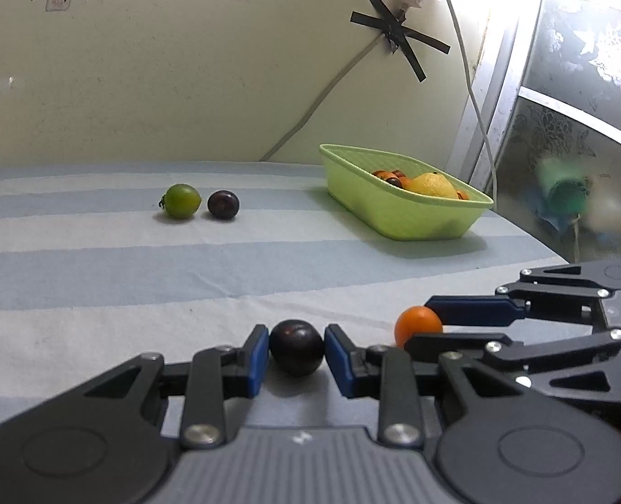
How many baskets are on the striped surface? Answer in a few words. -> Just one basket.
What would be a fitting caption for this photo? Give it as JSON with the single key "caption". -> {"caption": "A robotic gripper closes on a dark round fruit on a striped surface"}
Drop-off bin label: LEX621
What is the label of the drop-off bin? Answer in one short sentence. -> The drop-off bin is labelled LEX621.
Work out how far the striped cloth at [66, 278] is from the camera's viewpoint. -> Looks like 172 mm.
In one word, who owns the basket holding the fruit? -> Unknown
